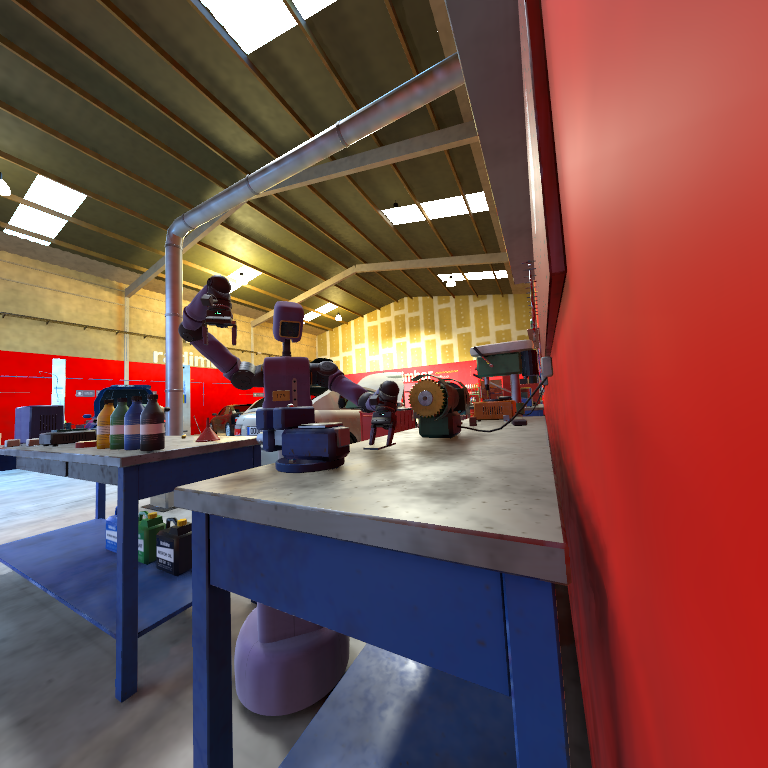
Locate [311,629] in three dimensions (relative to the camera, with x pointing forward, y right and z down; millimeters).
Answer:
(1112, -269, 911)

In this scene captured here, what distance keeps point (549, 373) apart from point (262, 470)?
0.971 metres

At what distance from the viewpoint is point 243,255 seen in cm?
1317.4

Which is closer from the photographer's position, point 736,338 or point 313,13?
point 736,338

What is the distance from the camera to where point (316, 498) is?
0.479 metres

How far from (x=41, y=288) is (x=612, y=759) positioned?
17190 mm

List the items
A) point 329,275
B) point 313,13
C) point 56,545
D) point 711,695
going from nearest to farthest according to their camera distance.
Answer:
point 711,695 < point 56,545 < point 313,13 < point 329,275

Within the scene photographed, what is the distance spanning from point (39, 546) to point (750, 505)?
3.249m

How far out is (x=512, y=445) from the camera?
35.99 inches

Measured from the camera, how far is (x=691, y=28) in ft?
0.252

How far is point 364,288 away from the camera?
18.546 meters

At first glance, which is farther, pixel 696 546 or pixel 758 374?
pixel 696 546

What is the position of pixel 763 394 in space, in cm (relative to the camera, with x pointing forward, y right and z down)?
(6.3, 8.0, 0.2)

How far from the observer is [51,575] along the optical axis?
1616 millimetres

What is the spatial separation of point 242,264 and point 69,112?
21.662 ft

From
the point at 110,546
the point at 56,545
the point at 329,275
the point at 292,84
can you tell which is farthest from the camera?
the point at 329,275

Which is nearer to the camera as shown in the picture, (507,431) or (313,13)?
(507,431)

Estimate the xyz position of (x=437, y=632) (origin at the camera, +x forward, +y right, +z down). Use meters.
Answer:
(0.362, 0.065, 0.300)

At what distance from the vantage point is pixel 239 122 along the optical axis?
7.229 m

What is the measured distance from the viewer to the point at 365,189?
945.7cm

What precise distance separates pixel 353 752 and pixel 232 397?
745.17 inches

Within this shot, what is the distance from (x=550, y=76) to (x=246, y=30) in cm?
811.6

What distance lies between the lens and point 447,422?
1.176 metres
